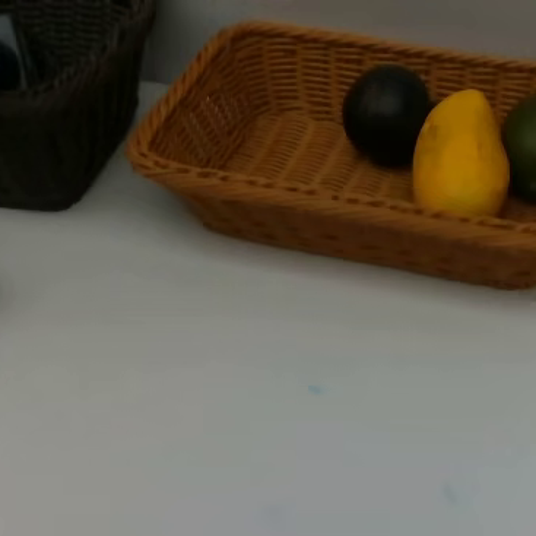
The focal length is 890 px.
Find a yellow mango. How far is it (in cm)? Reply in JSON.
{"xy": [459, 161], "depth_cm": 55.6}
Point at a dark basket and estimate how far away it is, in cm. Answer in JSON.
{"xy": [31, 152], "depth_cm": 57.0}
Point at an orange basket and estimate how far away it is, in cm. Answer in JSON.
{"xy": [246, 139], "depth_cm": 66.3}
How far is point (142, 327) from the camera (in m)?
0.545
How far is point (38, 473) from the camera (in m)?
0.469
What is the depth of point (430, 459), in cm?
48.1
